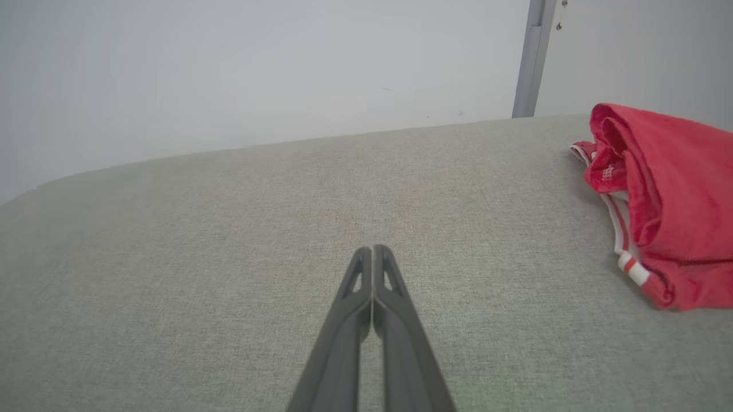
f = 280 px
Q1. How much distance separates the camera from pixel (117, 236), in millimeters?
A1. 287 mm.

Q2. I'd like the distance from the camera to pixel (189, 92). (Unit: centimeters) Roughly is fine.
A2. 54 cm.

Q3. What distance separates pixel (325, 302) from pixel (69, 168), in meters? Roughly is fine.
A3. 0.81 m.

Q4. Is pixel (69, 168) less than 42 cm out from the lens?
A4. No.

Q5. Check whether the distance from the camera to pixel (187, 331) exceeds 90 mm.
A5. Yes.

